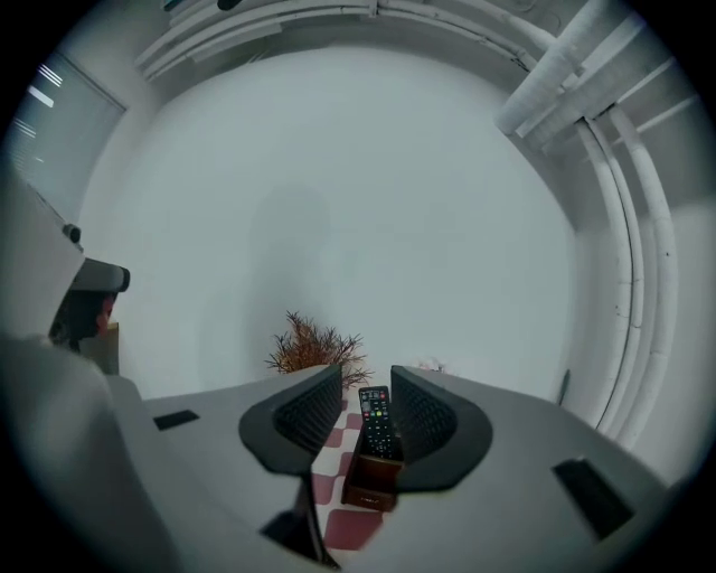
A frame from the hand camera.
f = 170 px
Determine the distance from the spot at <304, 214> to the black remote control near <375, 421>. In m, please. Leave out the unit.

0.548

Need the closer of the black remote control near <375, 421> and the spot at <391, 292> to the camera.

black remote control near <375, 421>

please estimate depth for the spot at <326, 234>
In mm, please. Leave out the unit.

487

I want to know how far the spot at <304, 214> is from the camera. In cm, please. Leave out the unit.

48.7

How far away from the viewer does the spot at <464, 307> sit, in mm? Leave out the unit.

488

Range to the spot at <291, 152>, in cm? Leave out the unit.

49.0

